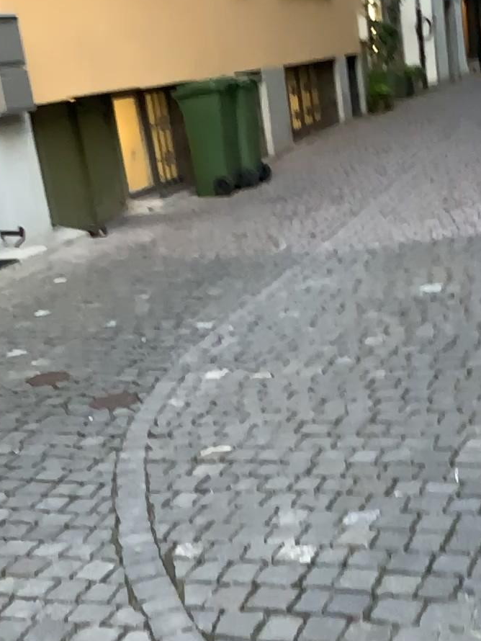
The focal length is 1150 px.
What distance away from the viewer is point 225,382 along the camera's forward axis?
4566 millimetres

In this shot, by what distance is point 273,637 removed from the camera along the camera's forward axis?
104 inches

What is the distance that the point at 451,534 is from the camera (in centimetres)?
299

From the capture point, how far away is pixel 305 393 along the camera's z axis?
429 cm

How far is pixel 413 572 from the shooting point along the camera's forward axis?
2.83 m

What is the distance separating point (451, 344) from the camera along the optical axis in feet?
15.1

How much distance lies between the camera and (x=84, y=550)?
325 centimetres

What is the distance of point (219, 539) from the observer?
319cm
